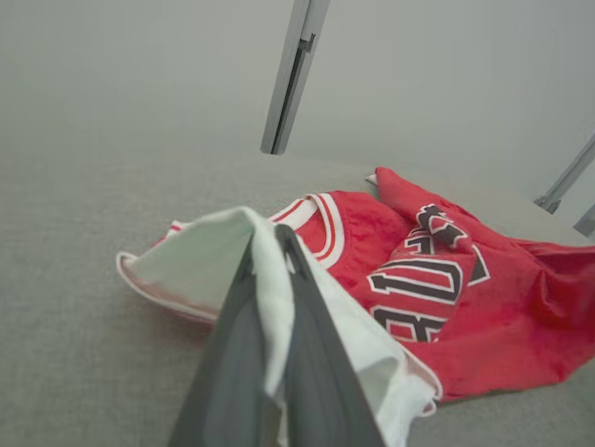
Tell me the distance between the camera and the point at [260, 91]. Roughly is fine. Answer: About 25 inches.
distance from camera to the point at [253, 64]? Roughly is fine. Answer: About 23 inches.
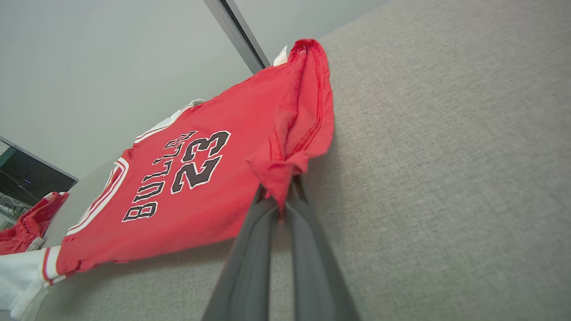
Tell me the distance between the camera and the point at [396, 126]. Roughly is fine. Answer: About 7 inches.
distance from camera to the point at [320, 176]? Roughly is fine. Answer: About 7 inches.
